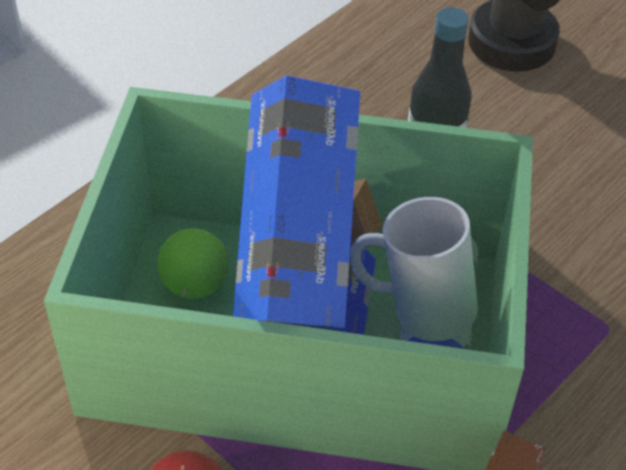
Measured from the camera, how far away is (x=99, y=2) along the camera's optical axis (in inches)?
101.84

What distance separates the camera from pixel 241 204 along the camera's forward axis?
1143 mm

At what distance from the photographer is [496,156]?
103.7 cm

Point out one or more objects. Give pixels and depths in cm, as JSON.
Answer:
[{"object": "box", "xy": [297, 204], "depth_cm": 88.4}]

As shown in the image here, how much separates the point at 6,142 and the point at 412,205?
1498mm

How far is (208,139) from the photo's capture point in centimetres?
108.0

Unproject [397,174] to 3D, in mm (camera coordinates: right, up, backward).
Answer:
(81, 58, -1075)

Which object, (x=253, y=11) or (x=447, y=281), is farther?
(x=253, y=11)

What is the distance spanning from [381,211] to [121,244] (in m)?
0.259

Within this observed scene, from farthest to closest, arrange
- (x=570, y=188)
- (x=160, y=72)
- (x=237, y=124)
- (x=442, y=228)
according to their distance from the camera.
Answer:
(x=160, y=72)
(x=570, y=188)
(x=237, y=124)
(x=442, y=228)

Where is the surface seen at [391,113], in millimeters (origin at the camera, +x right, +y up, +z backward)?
(91, 141, -1296)

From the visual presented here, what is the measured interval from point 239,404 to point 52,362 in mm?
210

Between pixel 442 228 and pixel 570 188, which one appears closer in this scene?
pixel 442 228

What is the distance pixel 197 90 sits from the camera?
239.4 centimetres

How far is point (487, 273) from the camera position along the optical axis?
1133 mm

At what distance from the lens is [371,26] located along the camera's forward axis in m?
1.400

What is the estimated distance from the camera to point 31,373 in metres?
1.049

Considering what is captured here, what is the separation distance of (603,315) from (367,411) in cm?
30.5
